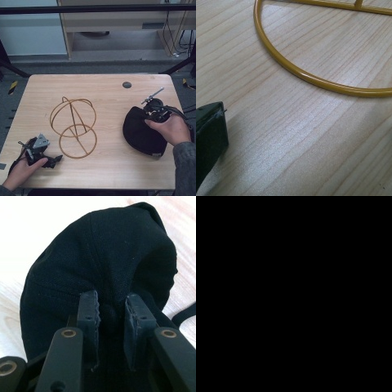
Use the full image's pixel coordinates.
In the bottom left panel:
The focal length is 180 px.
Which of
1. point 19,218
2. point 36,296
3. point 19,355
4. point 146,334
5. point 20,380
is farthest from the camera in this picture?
point 19,218

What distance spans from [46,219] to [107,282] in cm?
17.1

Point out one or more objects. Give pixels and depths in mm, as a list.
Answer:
- black strap [192, 310]: 234 mm

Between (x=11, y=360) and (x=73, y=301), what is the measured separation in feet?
0.20

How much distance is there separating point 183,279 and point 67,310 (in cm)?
18.3

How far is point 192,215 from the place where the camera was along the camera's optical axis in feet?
0.82

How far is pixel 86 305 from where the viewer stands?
0.09 meters

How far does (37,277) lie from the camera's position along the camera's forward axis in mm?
125

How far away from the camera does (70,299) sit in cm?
11.7

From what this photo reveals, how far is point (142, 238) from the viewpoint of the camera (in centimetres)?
12.5

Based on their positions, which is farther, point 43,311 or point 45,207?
point 45,207

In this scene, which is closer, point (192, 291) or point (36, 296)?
point (36, 296)

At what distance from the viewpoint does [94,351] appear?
0.08 m

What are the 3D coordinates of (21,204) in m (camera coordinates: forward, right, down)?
(0.233, -0.102, -0.119)

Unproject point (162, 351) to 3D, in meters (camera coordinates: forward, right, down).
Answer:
(0.062, 0.023, 0.020)

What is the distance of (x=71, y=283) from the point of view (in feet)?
0.39

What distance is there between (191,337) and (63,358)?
0.723 feet

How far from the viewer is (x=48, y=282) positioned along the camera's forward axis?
121mm
